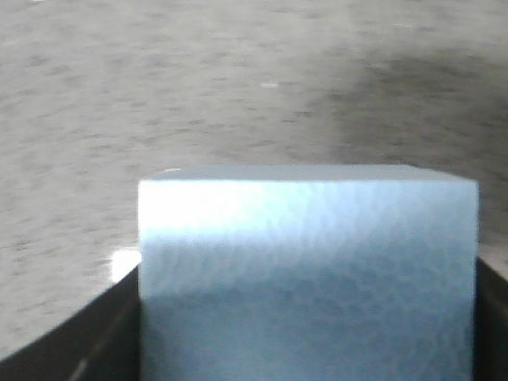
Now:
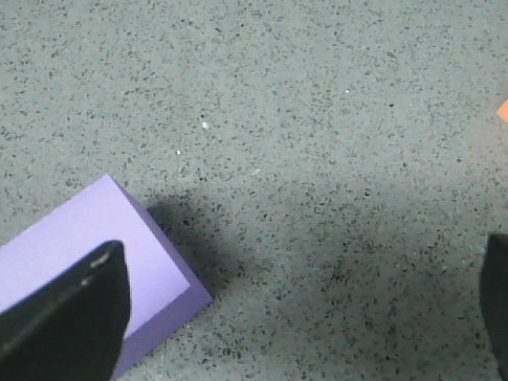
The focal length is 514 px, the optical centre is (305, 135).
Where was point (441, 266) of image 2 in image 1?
out of view
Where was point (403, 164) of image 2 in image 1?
out of view
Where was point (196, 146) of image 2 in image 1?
out of view
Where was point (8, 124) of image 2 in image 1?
out of view
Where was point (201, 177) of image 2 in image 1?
out of view
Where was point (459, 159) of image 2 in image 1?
out of view
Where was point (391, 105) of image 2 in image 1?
out of view
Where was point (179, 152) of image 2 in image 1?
out of view
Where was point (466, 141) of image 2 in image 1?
out of view
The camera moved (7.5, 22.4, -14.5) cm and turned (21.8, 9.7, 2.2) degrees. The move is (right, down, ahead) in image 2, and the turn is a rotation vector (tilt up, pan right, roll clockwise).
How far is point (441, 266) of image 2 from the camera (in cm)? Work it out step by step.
In image 1: out of view, so can't triangulate
Estimated depth ≈ 26.5 cm
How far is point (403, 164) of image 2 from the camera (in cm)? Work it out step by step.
In image 1: out of view, so can't triangulate
Estimated depth ≈ 28.5 cm
